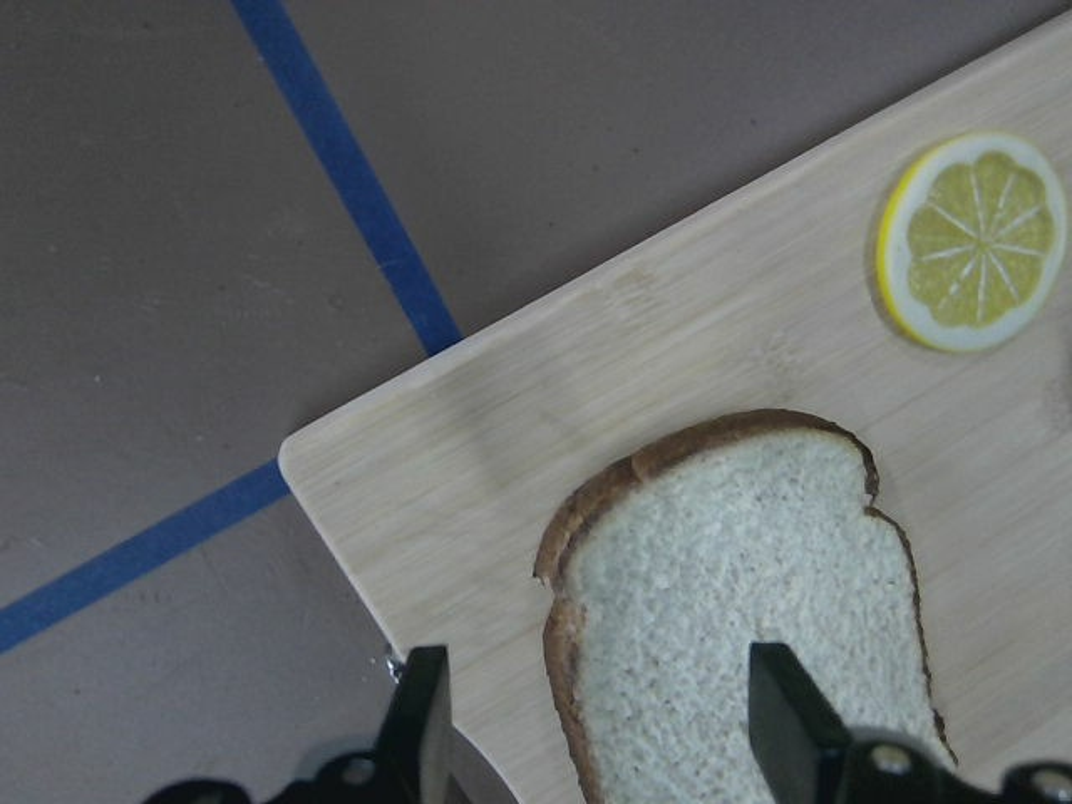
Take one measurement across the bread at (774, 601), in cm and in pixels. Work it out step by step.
True size ≈ 10.2 cm
Edge pixels: (547, 657), (913, 568)
Size in pixels = √((913 - 547)² + (657 - 568)²) = 377 px
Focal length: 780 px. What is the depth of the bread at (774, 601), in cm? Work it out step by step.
Depth = focal length × true size / size in pixels = 780 × 10.2 / 377 = 21.1 cm
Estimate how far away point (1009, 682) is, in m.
0.250
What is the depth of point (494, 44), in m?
0.188
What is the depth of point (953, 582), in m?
0.237
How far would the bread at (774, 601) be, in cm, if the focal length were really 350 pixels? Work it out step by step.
Depth = focal length × true size / size in pixels = 350 × 10.2 / 377 = 9.5 cm
